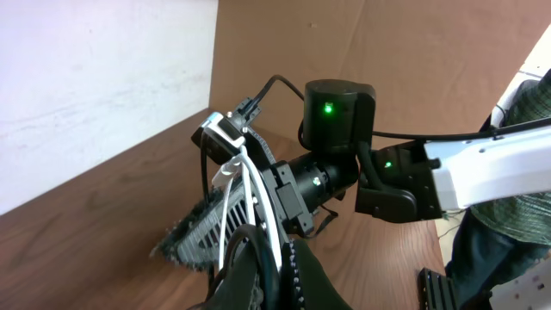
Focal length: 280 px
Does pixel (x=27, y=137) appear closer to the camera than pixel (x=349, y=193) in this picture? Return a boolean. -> true
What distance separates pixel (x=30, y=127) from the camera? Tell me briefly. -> In camera coordinates, pixel (x=30, y=127) has a depth of 46.2 cm.
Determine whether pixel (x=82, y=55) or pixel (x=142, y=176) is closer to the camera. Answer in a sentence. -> Of the two, pixel (x=82, y=55) and pixel (x=142, y=176), the one nearest the camera is pixel (x=82, y=55).
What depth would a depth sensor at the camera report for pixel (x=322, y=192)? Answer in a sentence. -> The distance from the camera to pixel (x=322, y=192) comes out to 26.4 cm.
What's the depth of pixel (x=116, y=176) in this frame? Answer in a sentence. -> The estimated depth of pixel (x=116, y=176) from the camera is 61.3 cm.
